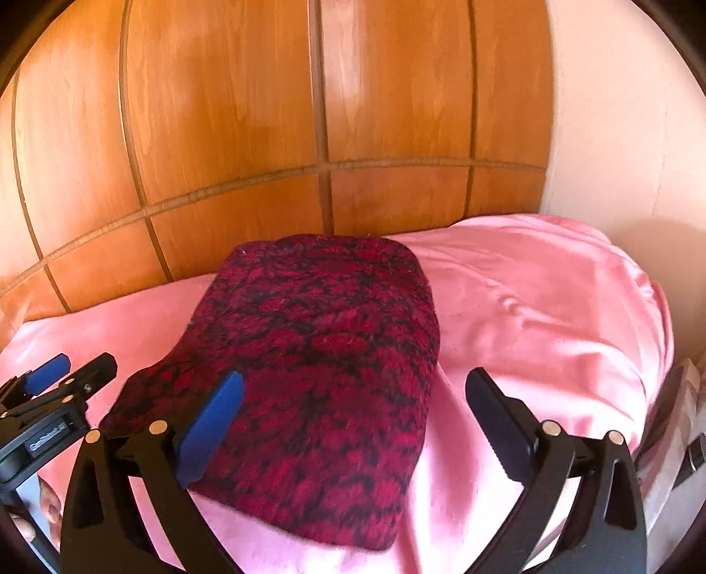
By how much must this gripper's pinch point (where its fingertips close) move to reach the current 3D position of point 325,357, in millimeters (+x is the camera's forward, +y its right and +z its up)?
(23, -16, 2)

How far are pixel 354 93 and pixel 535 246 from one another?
45.6 centimetres

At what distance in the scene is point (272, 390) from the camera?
13.4cm

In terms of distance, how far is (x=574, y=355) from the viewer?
0.253 m

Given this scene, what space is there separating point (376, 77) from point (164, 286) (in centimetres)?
56.0

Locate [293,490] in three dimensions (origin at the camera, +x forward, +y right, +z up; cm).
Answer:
(10.1, -2.7, -8.8)

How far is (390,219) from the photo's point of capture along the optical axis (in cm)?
60.9

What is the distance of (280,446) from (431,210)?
62.8 centimetres

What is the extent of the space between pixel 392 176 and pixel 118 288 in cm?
67.4

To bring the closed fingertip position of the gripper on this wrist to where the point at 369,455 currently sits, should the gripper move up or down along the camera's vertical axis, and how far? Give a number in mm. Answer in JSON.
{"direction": "down", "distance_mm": 40}

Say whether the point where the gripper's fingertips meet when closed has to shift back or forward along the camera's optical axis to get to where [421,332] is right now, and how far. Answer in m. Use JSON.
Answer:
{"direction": "forward", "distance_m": 0.057}

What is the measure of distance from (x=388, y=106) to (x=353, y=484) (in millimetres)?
560

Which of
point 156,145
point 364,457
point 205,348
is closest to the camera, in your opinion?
point 364,457

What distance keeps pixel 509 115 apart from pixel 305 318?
2.310 ft

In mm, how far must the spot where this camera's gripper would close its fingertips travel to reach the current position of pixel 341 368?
19

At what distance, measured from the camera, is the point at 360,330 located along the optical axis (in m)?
0.170

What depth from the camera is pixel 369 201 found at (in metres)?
0.562

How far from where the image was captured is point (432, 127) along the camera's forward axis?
476 millimetres

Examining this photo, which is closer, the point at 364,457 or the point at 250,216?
the point at 364,457

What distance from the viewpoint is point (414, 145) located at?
1.636 feet

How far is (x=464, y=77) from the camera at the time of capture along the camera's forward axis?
402 mm

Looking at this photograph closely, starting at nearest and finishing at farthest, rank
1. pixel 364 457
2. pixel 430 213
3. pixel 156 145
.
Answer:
pixel 364 457 → pixel 156 145 → pixel 430 213

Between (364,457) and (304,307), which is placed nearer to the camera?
(364,457)

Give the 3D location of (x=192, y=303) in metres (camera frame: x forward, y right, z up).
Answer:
(0.382, -0.254, -0.010)

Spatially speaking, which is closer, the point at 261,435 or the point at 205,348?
the point at 261,435

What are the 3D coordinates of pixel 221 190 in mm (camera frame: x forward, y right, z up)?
(449, -248, 204)

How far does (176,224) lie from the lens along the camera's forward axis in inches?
17.78
